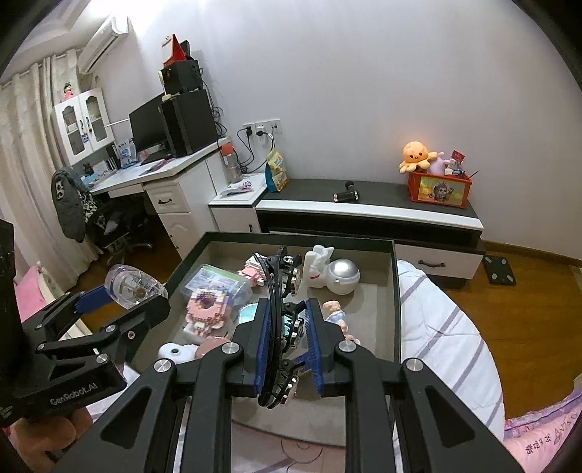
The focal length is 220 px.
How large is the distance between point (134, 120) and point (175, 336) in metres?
1.77

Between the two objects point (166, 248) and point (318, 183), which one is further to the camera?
point (166, 248)

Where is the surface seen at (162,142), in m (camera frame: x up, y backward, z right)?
(0.756, -1.270, -0.873)

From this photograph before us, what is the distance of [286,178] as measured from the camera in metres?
1.32

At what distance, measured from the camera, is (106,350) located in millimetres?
75

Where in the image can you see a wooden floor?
[527,327]

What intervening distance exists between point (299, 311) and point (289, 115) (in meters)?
1.25

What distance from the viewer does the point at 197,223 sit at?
3.792 feet

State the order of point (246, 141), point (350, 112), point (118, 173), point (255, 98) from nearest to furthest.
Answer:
point (350, 112)
point (255, 98)
point (246, 141)
point (118, 173)

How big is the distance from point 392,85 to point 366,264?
1072 mm

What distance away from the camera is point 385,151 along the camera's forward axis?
1.05m

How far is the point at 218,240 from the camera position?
1.104 feet

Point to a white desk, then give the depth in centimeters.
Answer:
(163, 174), 96.1 centimeters

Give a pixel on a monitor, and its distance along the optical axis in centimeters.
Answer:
(147, 127), 121.8 centimeters

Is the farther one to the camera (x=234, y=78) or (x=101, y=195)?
(x=101, y=195)

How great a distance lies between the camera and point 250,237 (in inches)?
12.52

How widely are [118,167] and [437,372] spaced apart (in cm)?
267.6

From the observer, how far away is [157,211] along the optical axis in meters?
1.16

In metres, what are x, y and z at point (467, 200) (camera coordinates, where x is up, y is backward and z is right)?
(0.264, -0.898, 0.976)

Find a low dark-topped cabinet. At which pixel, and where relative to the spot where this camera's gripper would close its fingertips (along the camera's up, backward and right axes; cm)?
(363, 203), offset (25.4, -87.4, 36.4)

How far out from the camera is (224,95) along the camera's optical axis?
1.10 metres
